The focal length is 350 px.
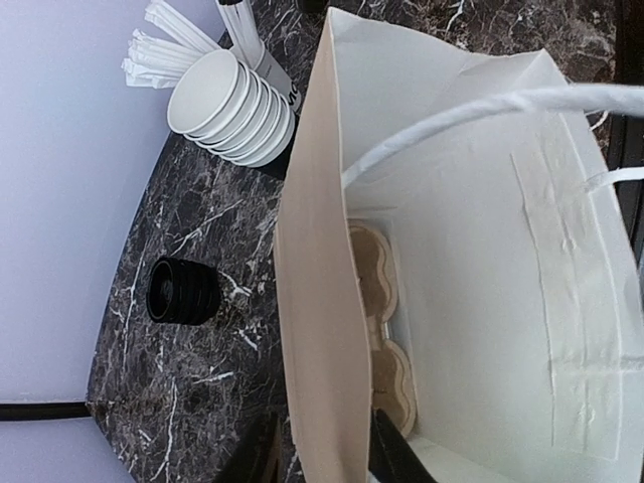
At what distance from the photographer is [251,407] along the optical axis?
406mm

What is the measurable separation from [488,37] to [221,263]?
47.3cm

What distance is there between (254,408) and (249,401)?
0.011 m

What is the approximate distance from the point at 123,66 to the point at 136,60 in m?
0.024

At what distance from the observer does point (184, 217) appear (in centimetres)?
54.5

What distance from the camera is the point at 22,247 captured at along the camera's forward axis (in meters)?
0.481

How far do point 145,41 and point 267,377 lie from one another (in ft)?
1.414

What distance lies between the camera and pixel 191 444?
44.6 centimetres

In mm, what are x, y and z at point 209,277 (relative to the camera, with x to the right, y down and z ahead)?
(-141, 47, 454)

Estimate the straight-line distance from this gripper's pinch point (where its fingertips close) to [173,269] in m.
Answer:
0.371

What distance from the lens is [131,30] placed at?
506 millimetres

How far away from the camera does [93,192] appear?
573mm

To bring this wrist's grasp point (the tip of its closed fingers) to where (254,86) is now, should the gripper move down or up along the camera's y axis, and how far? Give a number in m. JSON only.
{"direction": "up", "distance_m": 0.191}

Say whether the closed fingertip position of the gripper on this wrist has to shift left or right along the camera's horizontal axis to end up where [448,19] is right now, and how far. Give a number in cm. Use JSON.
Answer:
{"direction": "right", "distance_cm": 17.9}

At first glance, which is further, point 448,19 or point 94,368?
point 94,368

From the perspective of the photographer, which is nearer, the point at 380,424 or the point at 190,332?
the point at 380,424

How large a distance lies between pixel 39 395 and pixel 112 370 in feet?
0.789

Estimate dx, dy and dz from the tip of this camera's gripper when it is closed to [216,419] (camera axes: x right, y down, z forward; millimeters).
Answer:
(-139, 194, 338)

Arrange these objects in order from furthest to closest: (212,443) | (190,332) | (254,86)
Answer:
(190,332) > (212,443) > (254,86)

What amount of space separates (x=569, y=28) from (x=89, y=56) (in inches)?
29.31

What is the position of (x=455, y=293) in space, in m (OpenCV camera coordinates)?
(0.113, 0.040, 0.259)

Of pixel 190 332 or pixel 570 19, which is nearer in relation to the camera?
pixel 570 19

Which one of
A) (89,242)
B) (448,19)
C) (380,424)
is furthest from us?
(89,242)

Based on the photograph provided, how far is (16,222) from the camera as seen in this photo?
460 millimetres

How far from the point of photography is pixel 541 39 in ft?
1.002

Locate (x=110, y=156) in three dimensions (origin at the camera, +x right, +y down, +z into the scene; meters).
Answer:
(-0.395, -0.167, 0.576)

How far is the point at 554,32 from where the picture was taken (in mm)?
297
